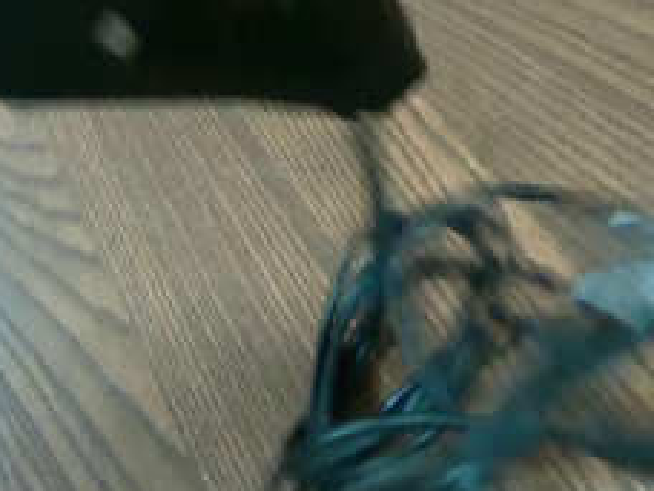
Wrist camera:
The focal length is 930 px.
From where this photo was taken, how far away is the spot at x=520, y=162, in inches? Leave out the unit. 15.5
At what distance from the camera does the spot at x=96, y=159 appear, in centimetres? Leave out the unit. 48.1
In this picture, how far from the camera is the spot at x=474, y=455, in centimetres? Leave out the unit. 32.0
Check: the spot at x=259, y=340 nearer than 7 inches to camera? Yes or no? no
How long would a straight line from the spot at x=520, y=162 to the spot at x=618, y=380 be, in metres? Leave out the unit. 0.112
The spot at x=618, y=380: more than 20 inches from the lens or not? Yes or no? no
